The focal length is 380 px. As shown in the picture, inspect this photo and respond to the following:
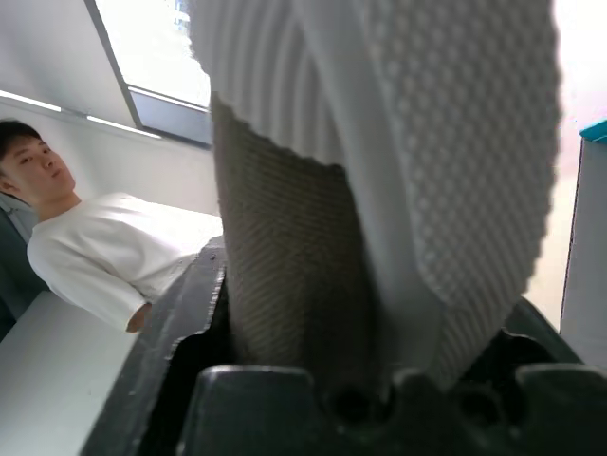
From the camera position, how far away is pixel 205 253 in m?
0.083

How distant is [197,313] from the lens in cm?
6.2

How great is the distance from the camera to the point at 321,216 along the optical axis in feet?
0.203

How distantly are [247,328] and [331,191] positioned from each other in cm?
2.7

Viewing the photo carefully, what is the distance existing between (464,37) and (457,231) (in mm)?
29

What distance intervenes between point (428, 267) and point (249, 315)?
3.1 centimetres

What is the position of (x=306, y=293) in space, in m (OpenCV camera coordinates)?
(0.001, 0.010, 0.060)

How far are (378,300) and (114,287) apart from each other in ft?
3.421

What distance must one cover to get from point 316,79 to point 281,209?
2.1cm

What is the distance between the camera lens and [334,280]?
2.41 inches

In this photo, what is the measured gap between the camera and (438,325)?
63mm

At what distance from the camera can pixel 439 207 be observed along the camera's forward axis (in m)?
0.060

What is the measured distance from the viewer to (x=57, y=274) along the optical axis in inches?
37.94

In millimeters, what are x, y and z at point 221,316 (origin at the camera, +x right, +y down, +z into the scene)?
(-13, 15, 63)

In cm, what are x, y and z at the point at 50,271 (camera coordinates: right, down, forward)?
(-64.9, 11.4, 96.7)

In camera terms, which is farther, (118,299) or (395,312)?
(118,299)

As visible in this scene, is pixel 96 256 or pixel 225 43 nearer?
pixel 225 43

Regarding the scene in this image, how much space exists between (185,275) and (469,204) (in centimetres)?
5.3

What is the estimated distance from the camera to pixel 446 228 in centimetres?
6.2

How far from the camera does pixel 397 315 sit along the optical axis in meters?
0.062
